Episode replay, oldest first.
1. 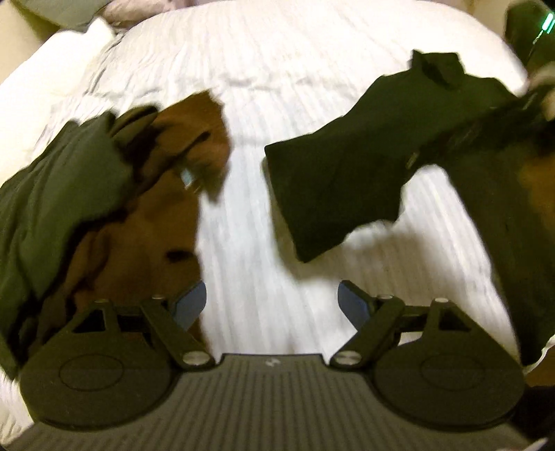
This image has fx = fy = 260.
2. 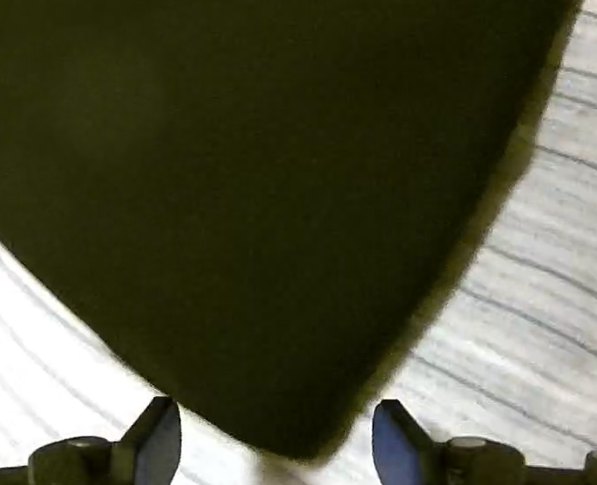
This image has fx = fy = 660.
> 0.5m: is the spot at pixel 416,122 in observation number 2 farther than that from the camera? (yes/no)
no
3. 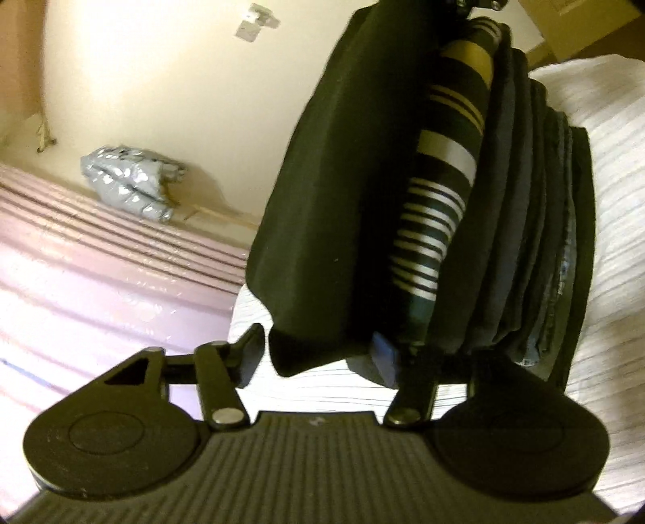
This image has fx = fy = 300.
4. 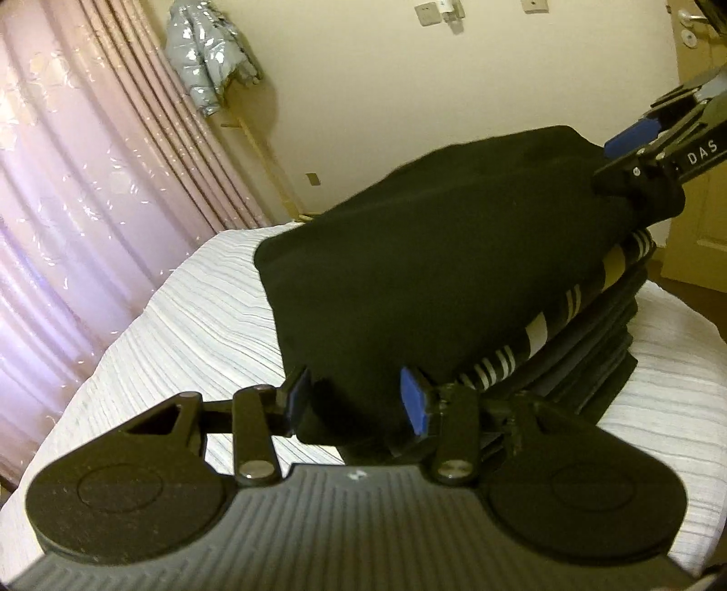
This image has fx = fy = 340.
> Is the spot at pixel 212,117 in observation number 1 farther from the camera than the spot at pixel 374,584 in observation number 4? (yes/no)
yes
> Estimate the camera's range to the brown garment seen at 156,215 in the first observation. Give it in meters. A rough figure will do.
0.24m
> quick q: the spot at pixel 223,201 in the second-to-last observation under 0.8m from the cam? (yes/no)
no
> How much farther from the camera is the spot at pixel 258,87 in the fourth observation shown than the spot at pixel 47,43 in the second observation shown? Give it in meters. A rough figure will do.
1.19m
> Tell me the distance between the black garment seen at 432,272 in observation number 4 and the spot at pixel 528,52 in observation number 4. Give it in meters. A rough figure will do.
1.13m
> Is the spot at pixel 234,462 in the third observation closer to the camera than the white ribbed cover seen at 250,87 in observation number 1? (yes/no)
yes
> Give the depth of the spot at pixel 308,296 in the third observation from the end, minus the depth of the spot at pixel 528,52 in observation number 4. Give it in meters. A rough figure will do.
-0.60m
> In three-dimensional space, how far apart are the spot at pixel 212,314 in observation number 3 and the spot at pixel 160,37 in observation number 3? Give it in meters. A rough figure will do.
1.45m
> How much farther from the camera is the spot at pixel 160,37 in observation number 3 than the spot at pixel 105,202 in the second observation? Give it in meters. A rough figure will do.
0.64m
